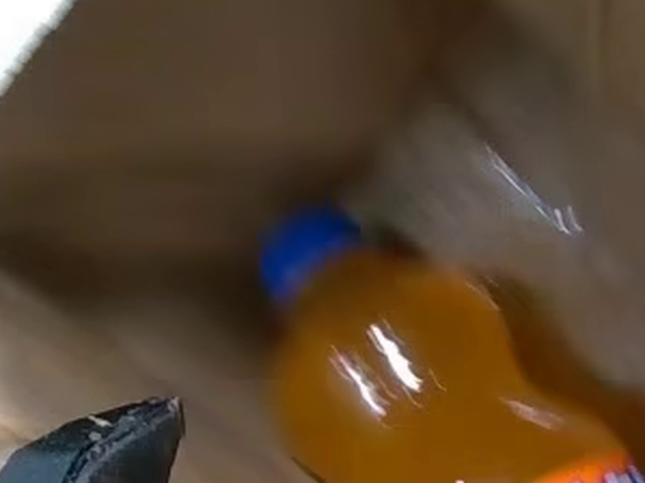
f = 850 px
The blue cap measures 24mm across.
From the lens, the blue cap is about 190mm away.
